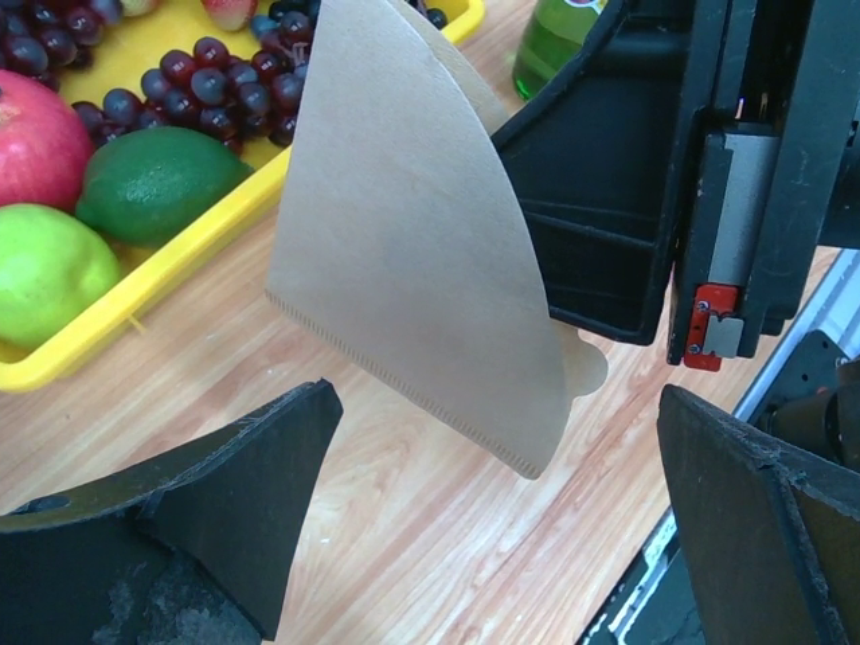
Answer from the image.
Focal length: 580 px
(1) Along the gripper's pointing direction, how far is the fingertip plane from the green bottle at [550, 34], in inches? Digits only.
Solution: 13.2
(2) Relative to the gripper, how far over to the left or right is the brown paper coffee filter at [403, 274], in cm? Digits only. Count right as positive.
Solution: -2.4
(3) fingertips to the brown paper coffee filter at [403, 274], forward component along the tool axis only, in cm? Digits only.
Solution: 3.2
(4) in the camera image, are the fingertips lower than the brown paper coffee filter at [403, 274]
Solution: yes
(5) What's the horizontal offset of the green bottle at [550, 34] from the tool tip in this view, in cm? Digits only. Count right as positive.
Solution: 3.9
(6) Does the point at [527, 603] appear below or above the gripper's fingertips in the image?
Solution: below
